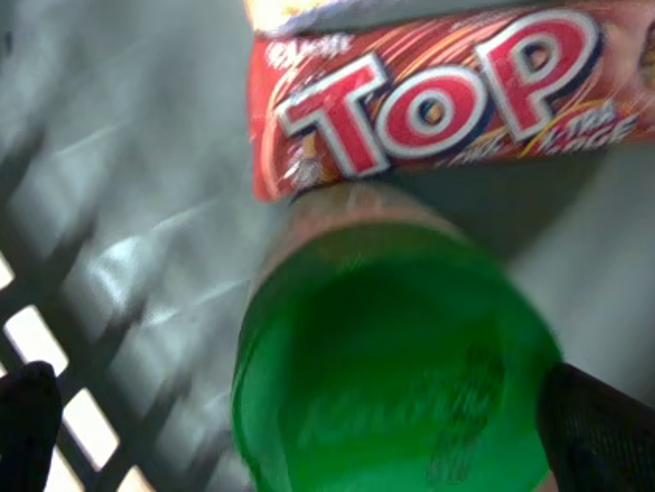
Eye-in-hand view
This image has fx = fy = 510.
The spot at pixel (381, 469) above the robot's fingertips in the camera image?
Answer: no
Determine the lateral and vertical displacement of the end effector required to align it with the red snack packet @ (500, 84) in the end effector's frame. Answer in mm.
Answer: 59 mm to the right; 42 mm up
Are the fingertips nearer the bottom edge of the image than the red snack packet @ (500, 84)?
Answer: yes
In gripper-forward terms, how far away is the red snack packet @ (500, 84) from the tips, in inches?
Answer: about 2.9 in
